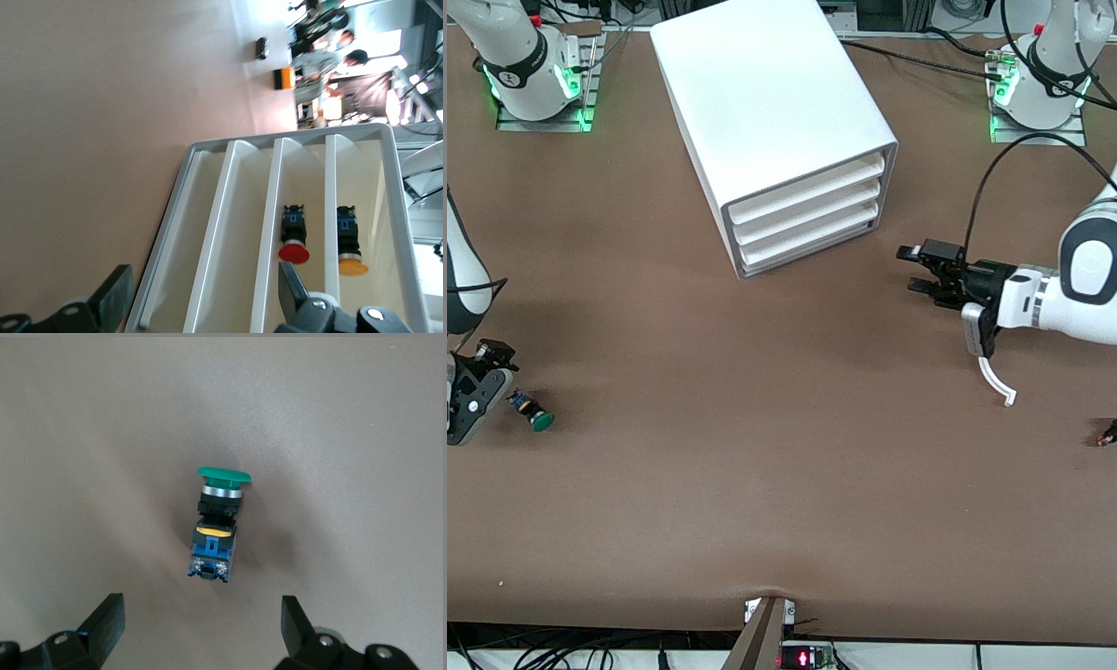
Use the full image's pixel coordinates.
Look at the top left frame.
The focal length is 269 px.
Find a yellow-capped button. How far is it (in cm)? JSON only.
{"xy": [350, 244], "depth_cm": 29.8}
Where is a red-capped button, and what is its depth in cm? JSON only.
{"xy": [294, 238], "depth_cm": 34.7}
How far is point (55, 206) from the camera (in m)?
0.231
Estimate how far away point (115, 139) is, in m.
0.295
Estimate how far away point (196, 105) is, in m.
0.461
